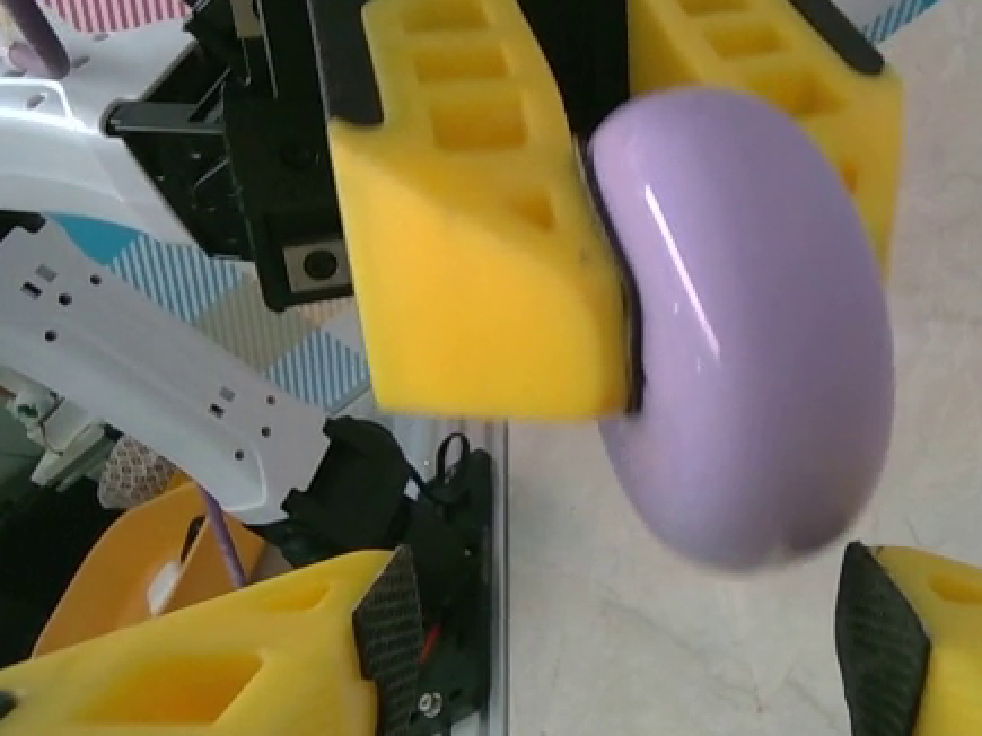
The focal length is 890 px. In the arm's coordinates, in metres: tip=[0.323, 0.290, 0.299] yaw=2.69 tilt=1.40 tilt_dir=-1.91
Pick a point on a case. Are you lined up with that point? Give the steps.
Case: at (748, 326)
Spot straight below the gripper: below the picture
Offset right in the picture ≈ 0.030 m
Offset up in the picture ≈ 0.001 m
Picture right, in the arm's axes = (cos(yaw), sin(yaw)) = (cos(2.69), sin(2.69)) = (-0.900, 0.436)
Picture up, in the arm's axes = (-sin(yaw), cos(yaw)) = (-0.436, -0.900)
Move = offset right × picture right + offset up × picture up = 0.030 × (-0.900, 0.436) + 0.001 × (-0.436, -0.900) = (-0.027, 0.012) m
New position = tip + move = (0.323, 0.290) + (-0.027, 0.012) = (0.296, 0.302) m
Length of the move = √((-0.027)² + 0.012²) = 0.030 m
Lined up (within 0.02 m)? 0.030 ≥ 0.02, so no
